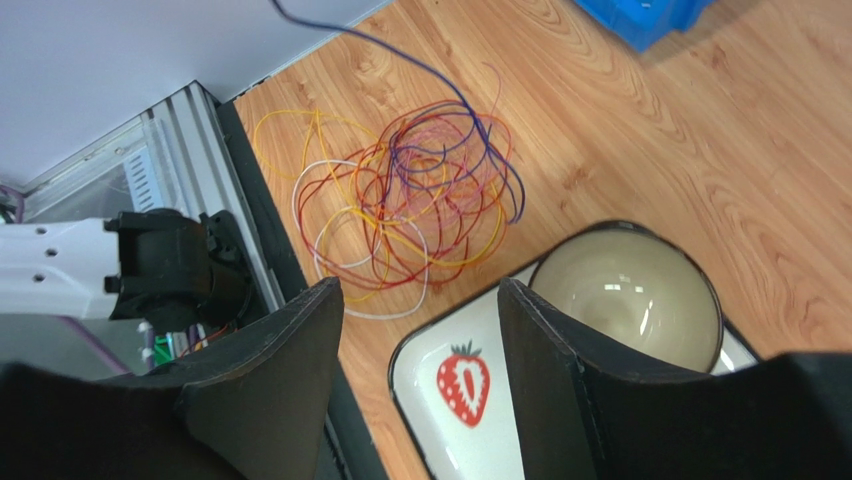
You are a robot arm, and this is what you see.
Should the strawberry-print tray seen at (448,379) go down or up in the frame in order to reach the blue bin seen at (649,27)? up
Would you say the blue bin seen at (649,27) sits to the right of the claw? yes
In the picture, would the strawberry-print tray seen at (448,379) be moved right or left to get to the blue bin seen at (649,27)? right
